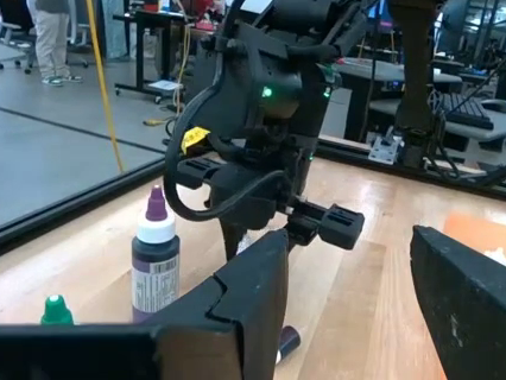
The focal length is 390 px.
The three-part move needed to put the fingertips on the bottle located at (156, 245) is 12 cm to the left, 9 cm down and 15 cm forward.
